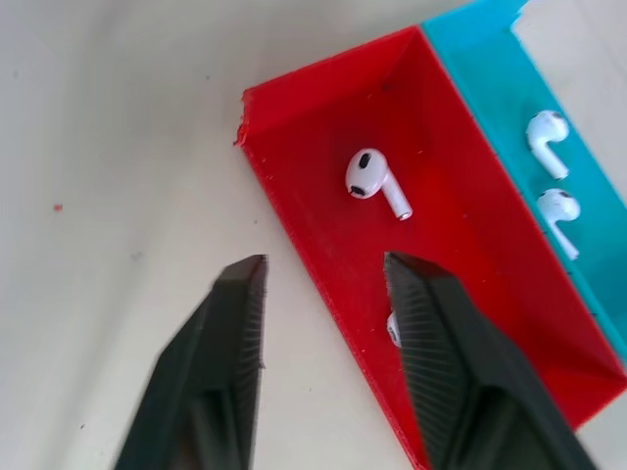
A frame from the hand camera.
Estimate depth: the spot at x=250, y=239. 188 mm
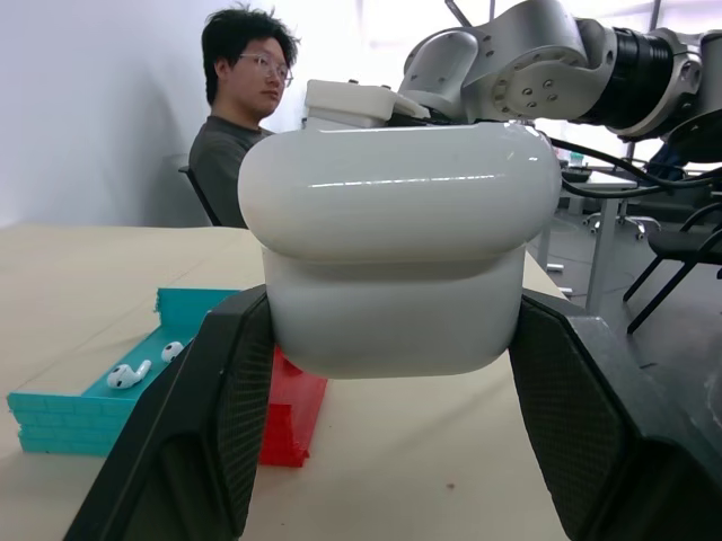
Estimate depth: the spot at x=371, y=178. 73 mm
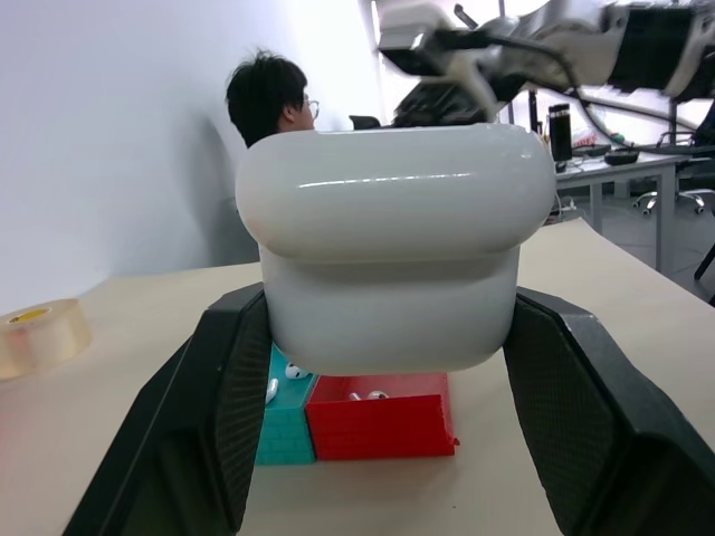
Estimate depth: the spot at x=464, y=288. 82 mm
